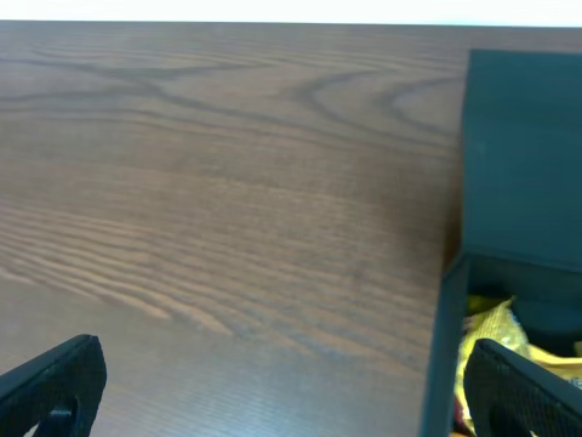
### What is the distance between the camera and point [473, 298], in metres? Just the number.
0.295

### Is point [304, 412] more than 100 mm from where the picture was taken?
yes

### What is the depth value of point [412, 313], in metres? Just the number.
0.316

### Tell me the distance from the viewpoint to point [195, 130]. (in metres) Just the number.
0.424

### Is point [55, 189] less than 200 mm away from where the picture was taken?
no

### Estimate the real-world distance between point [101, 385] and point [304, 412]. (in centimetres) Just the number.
24.3

